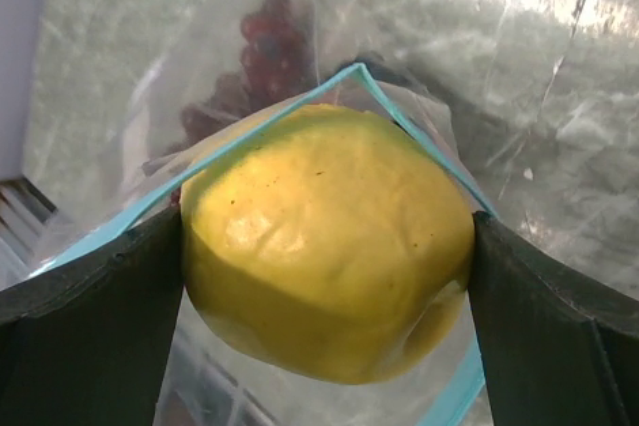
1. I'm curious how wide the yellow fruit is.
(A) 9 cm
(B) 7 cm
(B)
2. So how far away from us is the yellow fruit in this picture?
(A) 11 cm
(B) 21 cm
(A)
